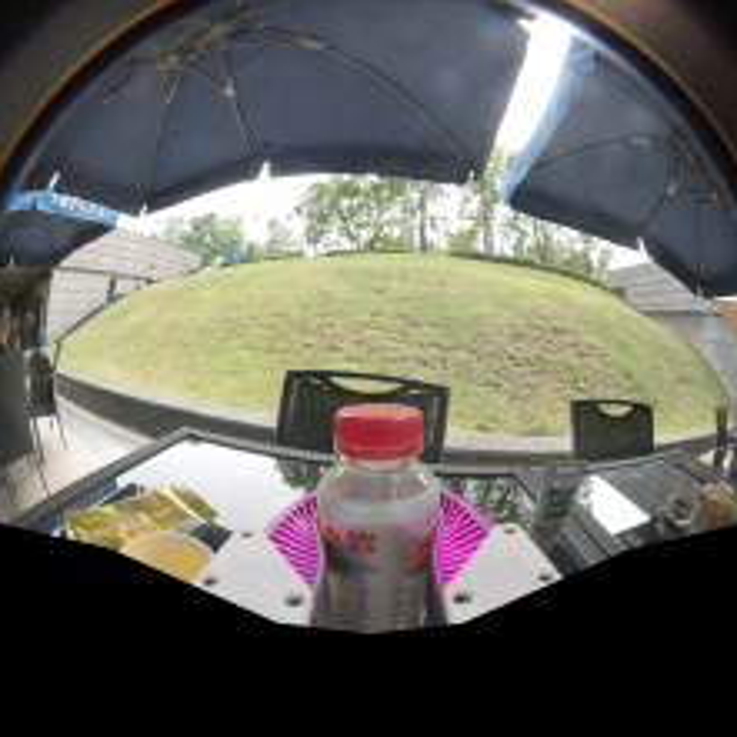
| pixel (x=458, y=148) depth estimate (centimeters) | 121.0 |
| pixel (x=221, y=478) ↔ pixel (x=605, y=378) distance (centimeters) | 408.9 |
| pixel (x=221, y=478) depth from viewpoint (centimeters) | 42.8 |
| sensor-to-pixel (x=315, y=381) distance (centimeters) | 85.2 |
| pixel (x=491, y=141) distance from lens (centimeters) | 109.2 |
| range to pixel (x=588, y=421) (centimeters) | 67.6 |
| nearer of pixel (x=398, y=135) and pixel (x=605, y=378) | pixel (x=398, y=135) |
